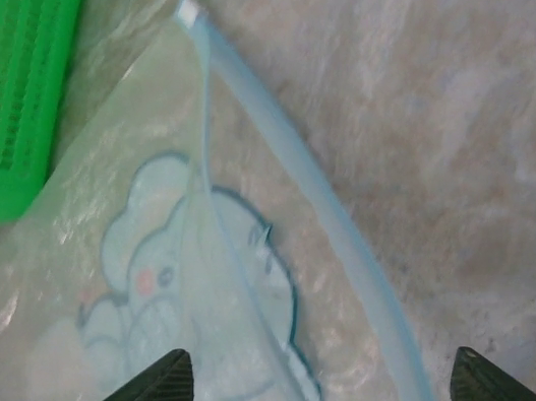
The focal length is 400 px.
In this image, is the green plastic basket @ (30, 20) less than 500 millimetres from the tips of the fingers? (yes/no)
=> yes
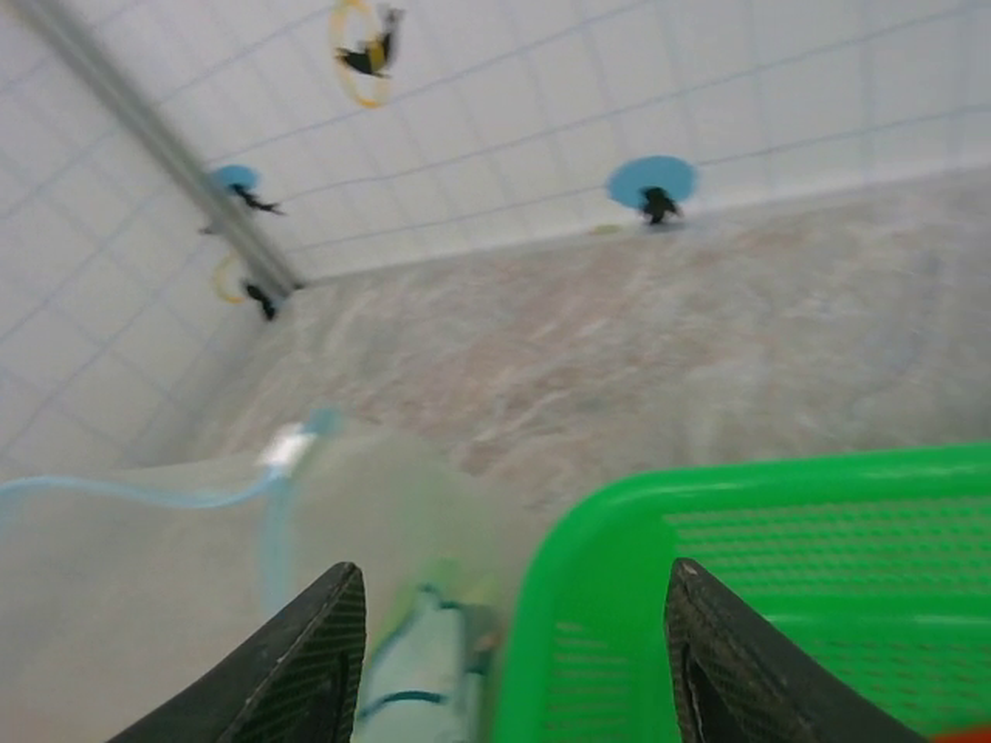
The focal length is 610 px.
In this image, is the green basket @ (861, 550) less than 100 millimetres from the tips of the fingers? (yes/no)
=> no
